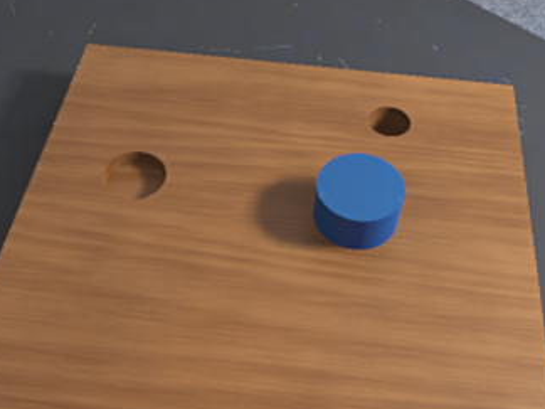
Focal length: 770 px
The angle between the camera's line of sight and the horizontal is 51°.
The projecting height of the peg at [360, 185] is 0.019m.
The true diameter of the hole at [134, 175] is 0.027m.
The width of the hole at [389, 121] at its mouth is 0.020m.
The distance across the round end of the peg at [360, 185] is 0.035m.
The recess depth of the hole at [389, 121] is 0.015m.
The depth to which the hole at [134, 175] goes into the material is 0.008m.
